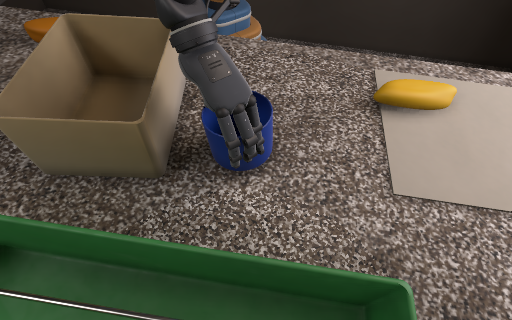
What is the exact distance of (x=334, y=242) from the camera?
47.4 centimetres

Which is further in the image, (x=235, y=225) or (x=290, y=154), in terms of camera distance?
(x=290, y=154)

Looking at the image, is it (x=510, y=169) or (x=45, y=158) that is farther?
(x=510, y=169)

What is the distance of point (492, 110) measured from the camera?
67.4 centimetres

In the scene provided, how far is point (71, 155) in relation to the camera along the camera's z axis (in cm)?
46.6

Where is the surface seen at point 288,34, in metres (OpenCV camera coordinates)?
(0.232, -0.897, 2.052)

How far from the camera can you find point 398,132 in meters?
0.617

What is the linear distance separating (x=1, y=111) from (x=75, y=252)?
0.772 ft

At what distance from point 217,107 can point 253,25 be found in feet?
2.928

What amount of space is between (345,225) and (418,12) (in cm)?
189.3

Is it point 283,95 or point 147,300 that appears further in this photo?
point 283,95

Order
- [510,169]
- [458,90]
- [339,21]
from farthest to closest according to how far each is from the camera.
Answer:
[339,21]
[458,90]
[510,169]

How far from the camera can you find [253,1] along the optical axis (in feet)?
6.241

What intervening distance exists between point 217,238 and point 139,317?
0.216 meters

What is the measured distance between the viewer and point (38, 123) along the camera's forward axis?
15.90 inches

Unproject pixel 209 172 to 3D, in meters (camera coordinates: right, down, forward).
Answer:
(-0.087, 0.023, 0.540)

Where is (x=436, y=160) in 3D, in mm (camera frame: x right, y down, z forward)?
(363, 1, 578)

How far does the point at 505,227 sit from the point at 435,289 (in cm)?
19.5

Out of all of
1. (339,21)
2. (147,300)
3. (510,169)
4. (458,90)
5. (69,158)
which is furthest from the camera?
(339,21)

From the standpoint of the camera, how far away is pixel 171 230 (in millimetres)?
471

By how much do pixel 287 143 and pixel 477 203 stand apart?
0.364 meters

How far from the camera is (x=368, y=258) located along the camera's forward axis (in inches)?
18.17

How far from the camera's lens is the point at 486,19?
5.864 feet
